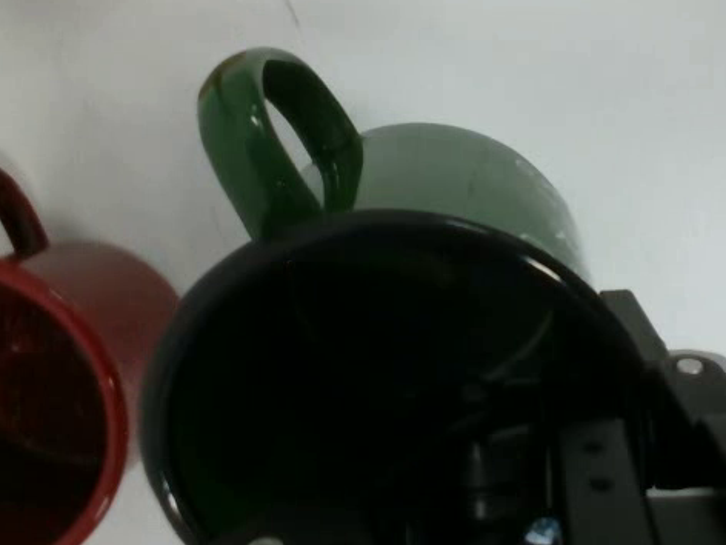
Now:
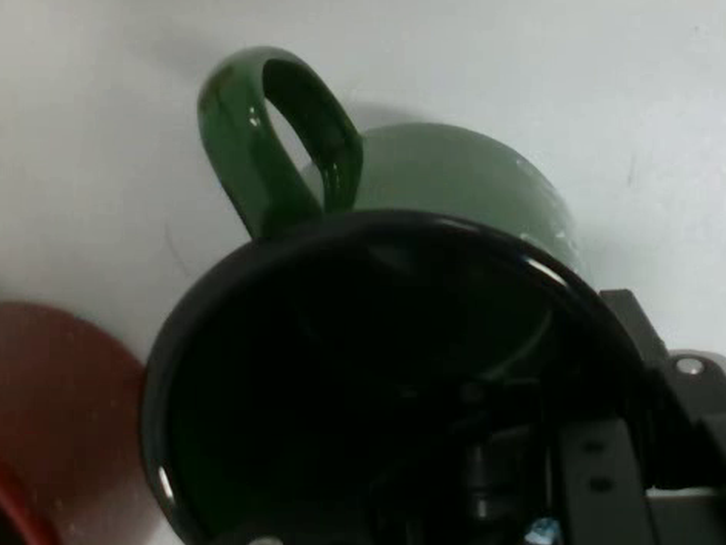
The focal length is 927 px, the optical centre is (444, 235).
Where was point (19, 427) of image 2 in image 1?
[97, 316]
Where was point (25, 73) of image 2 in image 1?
[123, 78]
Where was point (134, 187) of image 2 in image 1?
[191, 169]
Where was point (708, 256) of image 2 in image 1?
[608, 266]
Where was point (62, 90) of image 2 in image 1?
[148, 93]
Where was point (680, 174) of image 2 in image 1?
[593, 203]
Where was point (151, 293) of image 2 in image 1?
[193, 249]
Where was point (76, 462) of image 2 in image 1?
[131, 349]
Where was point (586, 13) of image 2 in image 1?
[534, 78]
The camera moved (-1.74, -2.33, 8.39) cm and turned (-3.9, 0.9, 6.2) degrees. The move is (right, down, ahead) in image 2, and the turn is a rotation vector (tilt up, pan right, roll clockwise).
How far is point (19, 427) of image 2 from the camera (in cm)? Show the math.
Same point in image 1: (97, 316)
Lens distortion: small
Without the rotation = (97, 316) rotated by (3.9, -0.9, -6.2) degrees = (90, 291)
Disparity in y = 291 - 427 = -136 px
Pixels from centre = 291 - 235 = 56 px
Depth = (focal length * move down - pixels from centre * move ahead) / disparity = (927 * (-2.33) - 56 * 8.39) / (-136) = (-2159.91 - 469.84) / (-136) = -2629.75 / (-136) = 19.3 cm
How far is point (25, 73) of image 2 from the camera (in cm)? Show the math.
Same point in image 1: (123, 78)
Lens distortion: small
Without the rotation = (123, 78) rotated by (3.9, -0.9, -6.2) degrees = (84, 49)
Disparity in x = 84 - 25 = 59 px
Pixels from centre = 84 - 444 = -360 px
Depth = (focal length * move right - pixels from centre * move ahead) / disparity = (927 * (-1.74) - (-360) * 8.39) / 59 = (-1612.98 - (-3020.4)) / 59 = 1407.42 / 59 = 23.9 cm
